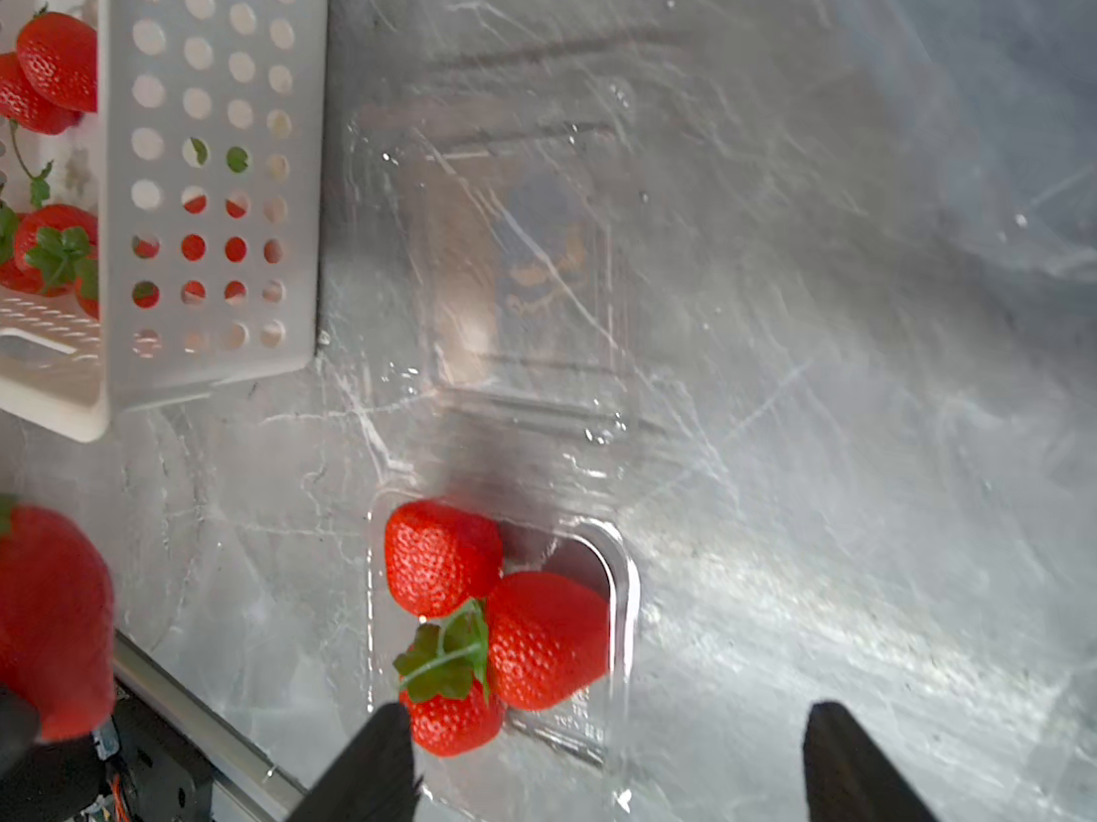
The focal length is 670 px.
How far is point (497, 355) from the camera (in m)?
0.235
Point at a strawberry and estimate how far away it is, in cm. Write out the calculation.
Pixel: (441, 544)
Endpoints: (385, 558), (502, 558)
Span in the image = 502 − 385 = 117 px
True span ≈ 3.7 cm
Depth = focal length × true span / span in the image = 670 × 3.7 / 117 = 21.2 cm
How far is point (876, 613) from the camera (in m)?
0.180
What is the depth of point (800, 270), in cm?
18.2
